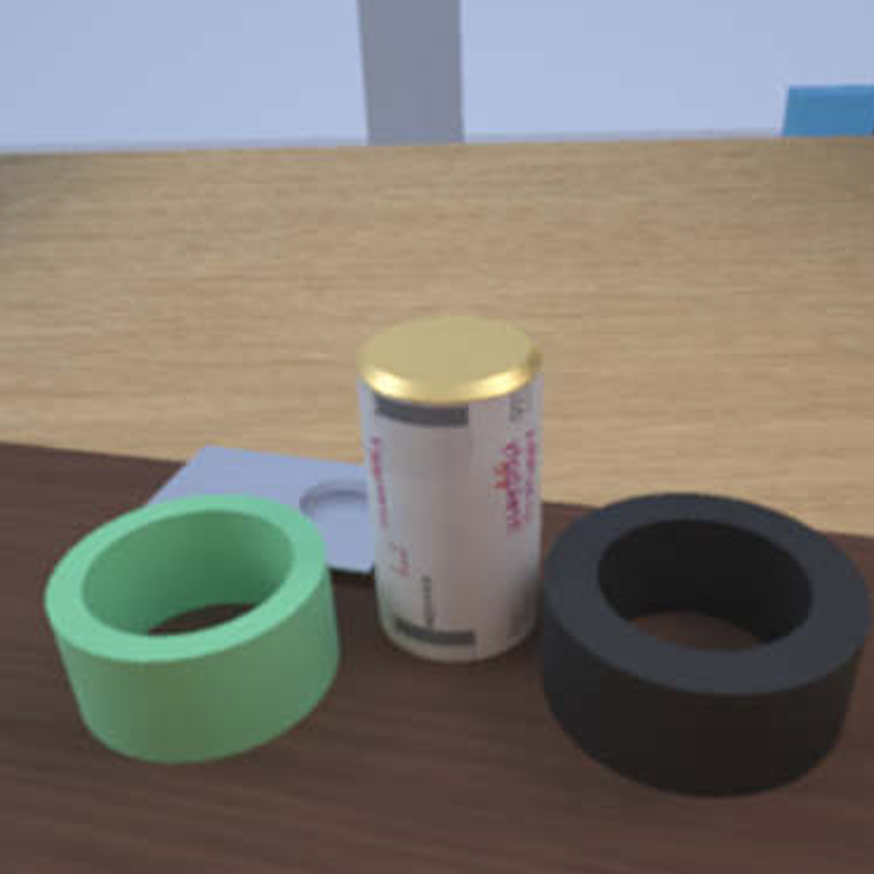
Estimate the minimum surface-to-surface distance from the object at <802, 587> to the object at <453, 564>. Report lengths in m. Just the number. 0.007
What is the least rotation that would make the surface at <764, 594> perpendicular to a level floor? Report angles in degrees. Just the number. 0
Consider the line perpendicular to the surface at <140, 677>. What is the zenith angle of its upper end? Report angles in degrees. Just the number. 90
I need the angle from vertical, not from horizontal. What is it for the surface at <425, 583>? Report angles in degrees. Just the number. 0
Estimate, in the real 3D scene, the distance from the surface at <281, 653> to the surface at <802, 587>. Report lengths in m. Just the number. 0.188
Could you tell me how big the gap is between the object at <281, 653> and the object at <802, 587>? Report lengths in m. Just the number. 0.080
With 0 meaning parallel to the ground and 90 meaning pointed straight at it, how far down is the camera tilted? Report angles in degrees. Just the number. 30
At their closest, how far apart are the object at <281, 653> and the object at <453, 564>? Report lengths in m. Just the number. 0.018
